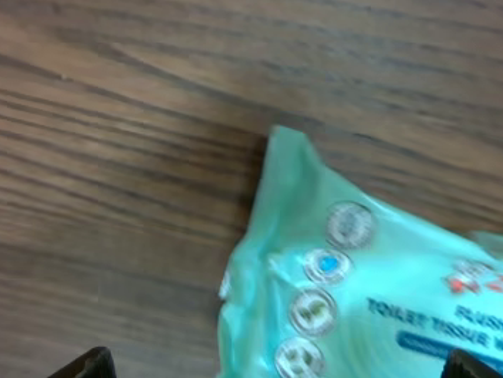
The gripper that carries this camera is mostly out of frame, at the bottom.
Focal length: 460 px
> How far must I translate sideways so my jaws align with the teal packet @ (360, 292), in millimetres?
I'd say 26 millimetres to the right.
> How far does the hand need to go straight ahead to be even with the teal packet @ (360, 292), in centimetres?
That'd be 4.7 centimetres.
